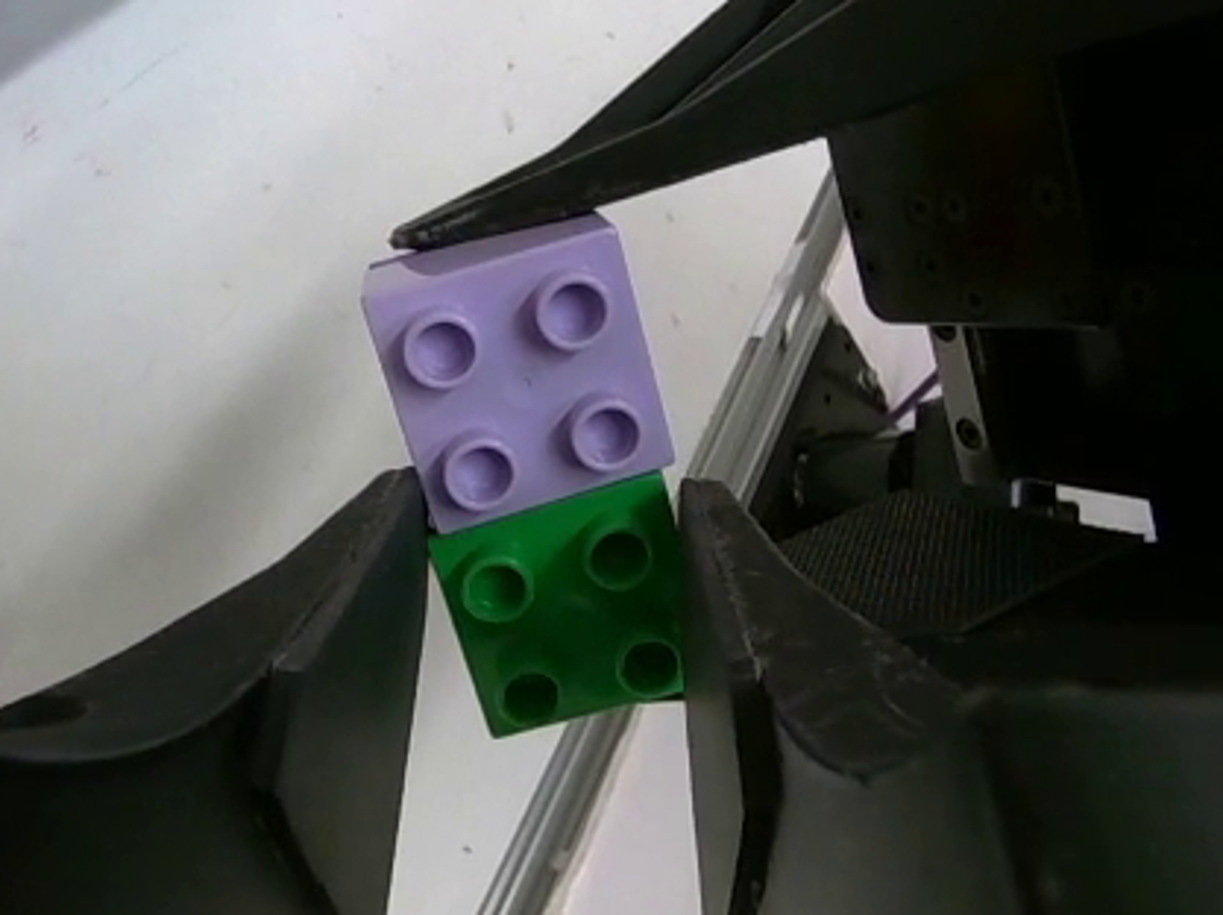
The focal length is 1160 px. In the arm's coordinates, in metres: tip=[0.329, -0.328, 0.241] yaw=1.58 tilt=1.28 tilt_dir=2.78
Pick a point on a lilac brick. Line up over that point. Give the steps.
Lilac brick: at (520, 373)
Where the gripper would land: (552, 504)
Error right in the picture ≈ -0.012 m
Error up in the picture ≈ 0.014 m
Picture right, in the arm's axes = (cos(yaw), sin(yaw)) = (cos(1.58), sin(1.58)) = (-0.009, 1.000)
Picture up, in the arm's axes = (-sin(yaw), cos(yaw)) = (-1.000, -0.009)
Move = error right * picture right + error up * picture up = -0.012 * (-0.009, 1.000) + 0.014 * (-1.000, -0.009) = (-0.014, -0.012) m
Goal = tip + move = (0.329, -0.328) + (-0.014, -0.012) = (0.315, -0.340) m
Distance to move = sqrt((-0.014)^2 + (-0.012)^2) = 0.018 m
Lined up before the move (within 0.02 m)? 0.018 < 0.02, so yes
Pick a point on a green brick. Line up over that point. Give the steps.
Green brick: at (558, 608)
Where the gripper would land: (552, 504)
Error right in the picture ≈ 0.002 m
Error up in the picture ≈ -0.014 m
Picture right, in the arm's axes = (cos(yaw), sin(yaw)) = (cos(1.58), sin(1.58)) = (-0.009, 1.000)
Picture up, in the arm's axes = (-sin(yaw), cos(yaw)) = (-1.000, -0.009)
Move = error right * picture right + error up * picture up = 0.002 * (-0.009, 1.000) + (-0.014) * (-1.000, -0.009) = (0.014, 0.002) m
Goal = tip + move = (0.329, -0.328) + (0.014, 0.002) = (0.343, -0.326) m
Distance to move = sqrt(0.014^2 + 0.002^2) = 0.014 m
Lined up before the move (within 0.02 m)? 0.014 < 0.02, so yes
